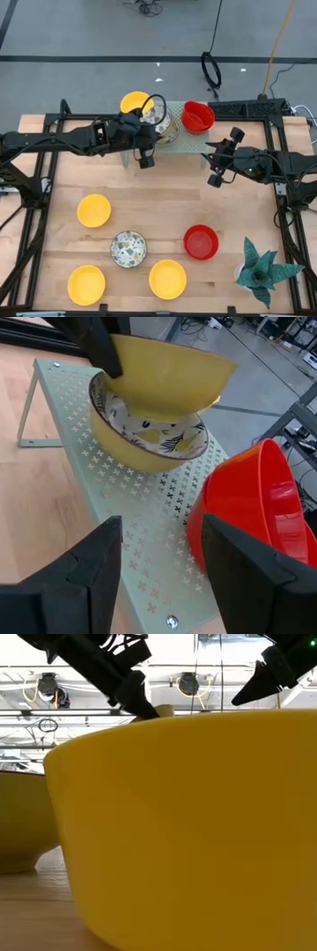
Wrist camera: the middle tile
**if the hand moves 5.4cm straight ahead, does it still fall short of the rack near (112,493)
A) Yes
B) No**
A)

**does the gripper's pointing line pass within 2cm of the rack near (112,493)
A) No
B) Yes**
A)

